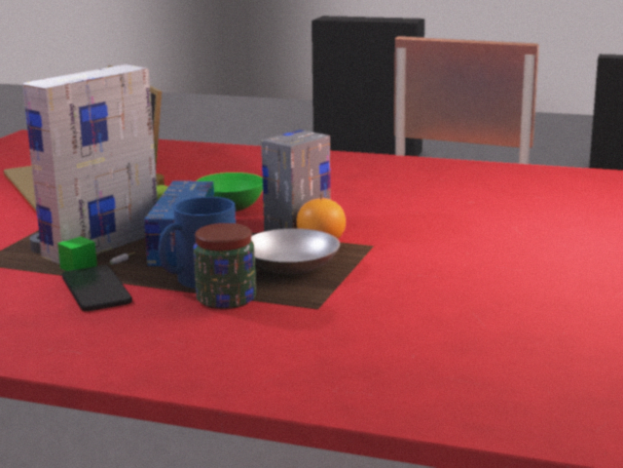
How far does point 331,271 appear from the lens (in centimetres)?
151.6

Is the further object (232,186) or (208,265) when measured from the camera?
(232,186)

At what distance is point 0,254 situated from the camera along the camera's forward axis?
160.6 cm

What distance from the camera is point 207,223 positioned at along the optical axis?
1428 millimetres

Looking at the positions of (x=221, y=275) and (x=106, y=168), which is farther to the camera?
(x=106, y=168)

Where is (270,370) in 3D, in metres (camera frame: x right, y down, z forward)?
(-0.050, 0.163, 1.216)

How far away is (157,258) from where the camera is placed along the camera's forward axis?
154.3cm

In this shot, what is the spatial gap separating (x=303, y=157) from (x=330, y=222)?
11.7 centimetres

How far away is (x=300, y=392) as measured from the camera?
1162 millimetres

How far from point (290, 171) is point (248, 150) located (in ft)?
1.997

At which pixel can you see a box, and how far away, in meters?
[293,175], 1.612 meters

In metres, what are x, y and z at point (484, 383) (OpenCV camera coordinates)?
(0.200, 0.173, 1.175)

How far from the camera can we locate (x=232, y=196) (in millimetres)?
1752

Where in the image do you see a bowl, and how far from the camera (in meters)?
(293, 250), 1.581 meters

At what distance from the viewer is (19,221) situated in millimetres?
1763

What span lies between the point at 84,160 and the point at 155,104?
1.037ft

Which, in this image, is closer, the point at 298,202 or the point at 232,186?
the point at 298,202

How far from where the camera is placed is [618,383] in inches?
46.07

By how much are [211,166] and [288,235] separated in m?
0.541
